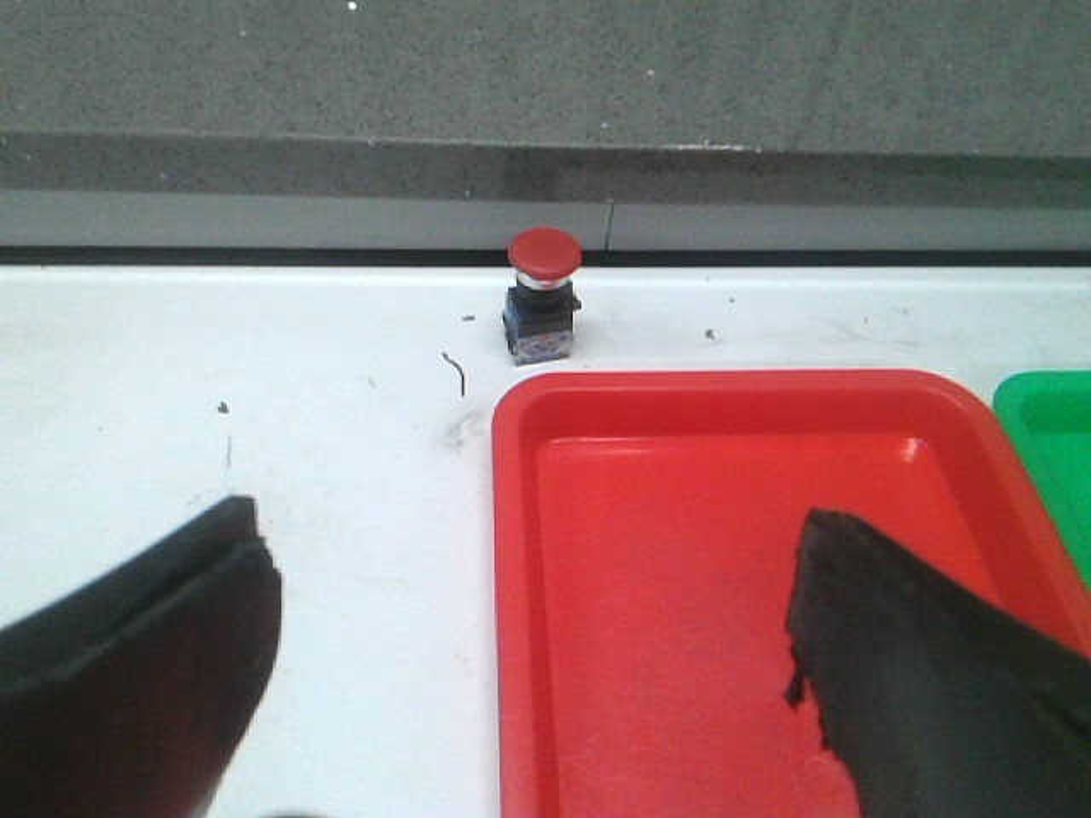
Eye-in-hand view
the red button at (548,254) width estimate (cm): 3.6
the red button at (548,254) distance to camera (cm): 43.2
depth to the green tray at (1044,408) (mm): 456
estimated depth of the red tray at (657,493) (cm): 42.4
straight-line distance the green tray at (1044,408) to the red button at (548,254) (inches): 11.1
